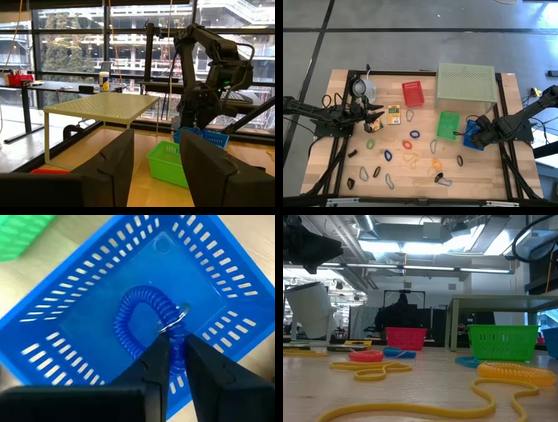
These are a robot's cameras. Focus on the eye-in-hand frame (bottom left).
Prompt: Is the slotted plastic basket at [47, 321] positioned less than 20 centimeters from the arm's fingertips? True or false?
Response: True.

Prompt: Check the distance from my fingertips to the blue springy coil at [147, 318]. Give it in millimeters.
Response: 74

